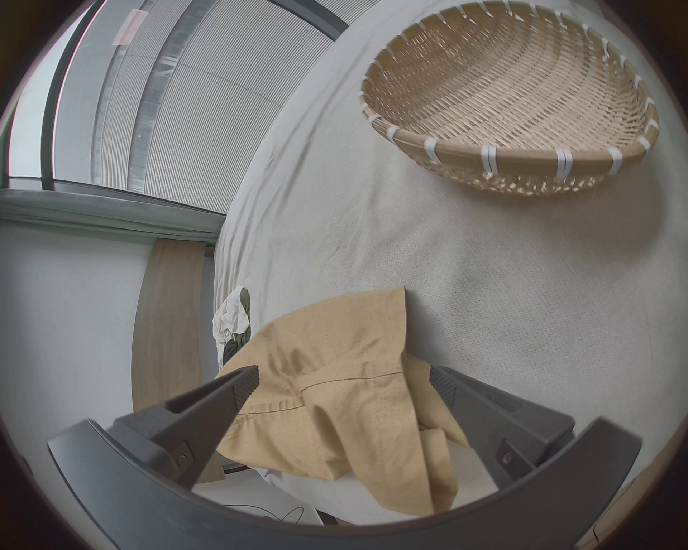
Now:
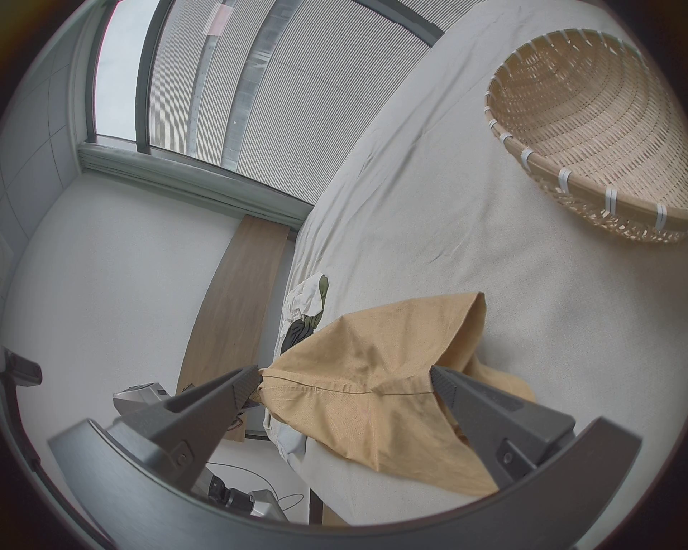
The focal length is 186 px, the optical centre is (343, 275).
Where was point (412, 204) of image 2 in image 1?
[309, 201]
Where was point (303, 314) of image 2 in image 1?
[233, 333]
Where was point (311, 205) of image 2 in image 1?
[223, 216]
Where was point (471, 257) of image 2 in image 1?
[365, 245]
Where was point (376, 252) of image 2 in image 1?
[284, 255]
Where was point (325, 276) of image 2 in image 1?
[245, 289]
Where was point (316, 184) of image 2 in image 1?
[227, 192]
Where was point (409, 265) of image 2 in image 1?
[314, 263]
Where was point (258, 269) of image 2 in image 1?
[180, 296]
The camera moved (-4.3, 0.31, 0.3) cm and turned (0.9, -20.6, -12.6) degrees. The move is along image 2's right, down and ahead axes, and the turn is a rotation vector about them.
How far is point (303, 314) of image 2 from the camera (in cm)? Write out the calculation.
In image 1: (233, 333)
Lens distortion: too large to triangulate
Depth by eye ≈ 64.1 cm
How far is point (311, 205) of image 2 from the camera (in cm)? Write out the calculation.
In image 1: (223, 216)
Lens distortion: too large to triangulate
Depth by eye ≈ 136.5 cm
